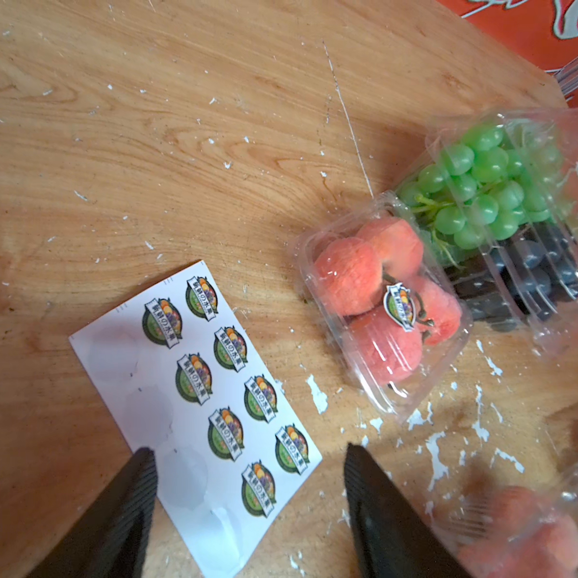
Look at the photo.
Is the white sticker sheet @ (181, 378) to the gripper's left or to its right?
Left, no doubt.

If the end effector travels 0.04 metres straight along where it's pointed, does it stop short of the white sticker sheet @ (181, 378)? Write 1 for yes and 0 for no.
1

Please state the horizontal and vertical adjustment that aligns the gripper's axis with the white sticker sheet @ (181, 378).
Move the gripper 0.031 metres to the left and 0.021 metres down.

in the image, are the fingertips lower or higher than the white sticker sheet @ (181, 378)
In the image, the fingertips appear lower than the white sticker sheet @ (181, 378).

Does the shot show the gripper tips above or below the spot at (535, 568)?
The gripper tips appear above the spot at (535, 568) in the shot.

